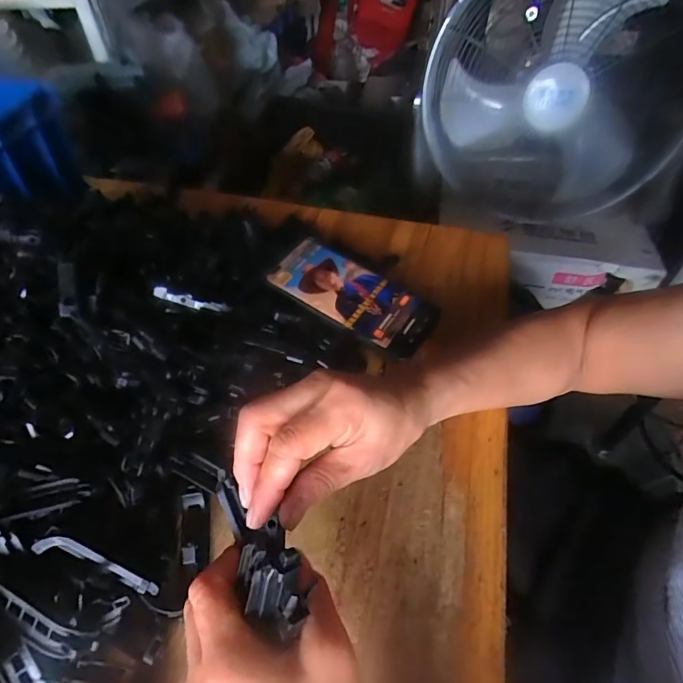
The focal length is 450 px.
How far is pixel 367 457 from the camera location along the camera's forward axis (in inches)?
9.52

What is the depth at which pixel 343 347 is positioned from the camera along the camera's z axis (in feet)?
1.301

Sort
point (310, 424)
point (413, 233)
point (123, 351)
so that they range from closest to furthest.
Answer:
1. point (310, 424)
2. point (123, 351)
3. point (413, 233)

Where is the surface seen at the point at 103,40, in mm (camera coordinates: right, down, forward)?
(-545, -689, 1021)

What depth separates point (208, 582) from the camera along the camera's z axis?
0.201 meters

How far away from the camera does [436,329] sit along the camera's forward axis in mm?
413

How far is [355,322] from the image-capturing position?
0.408 metres

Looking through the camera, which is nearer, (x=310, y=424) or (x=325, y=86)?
(x=310, y=424)

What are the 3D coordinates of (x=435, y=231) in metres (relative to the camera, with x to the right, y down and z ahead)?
(0.108, -0.126, 0.511)

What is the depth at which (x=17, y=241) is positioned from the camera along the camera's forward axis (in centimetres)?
34.9

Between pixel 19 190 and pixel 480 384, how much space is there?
20.77 inches

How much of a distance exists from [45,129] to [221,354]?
15.92 inches

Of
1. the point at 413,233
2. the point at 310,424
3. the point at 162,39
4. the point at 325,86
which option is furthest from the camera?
the point at 325,86

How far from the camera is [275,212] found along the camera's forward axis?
56.2 cm

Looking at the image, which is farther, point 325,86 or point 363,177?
point 325,86

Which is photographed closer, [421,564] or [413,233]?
[421,564]

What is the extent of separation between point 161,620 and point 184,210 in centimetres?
45.0

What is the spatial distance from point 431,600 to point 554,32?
2.405 ft

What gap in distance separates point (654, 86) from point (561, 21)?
0.256m

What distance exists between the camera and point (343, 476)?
0.239m

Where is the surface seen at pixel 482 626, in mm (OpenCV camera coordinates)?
(85, 172, 269)

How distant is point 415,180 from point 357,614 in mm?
875

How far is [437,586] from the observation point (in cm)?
28.6
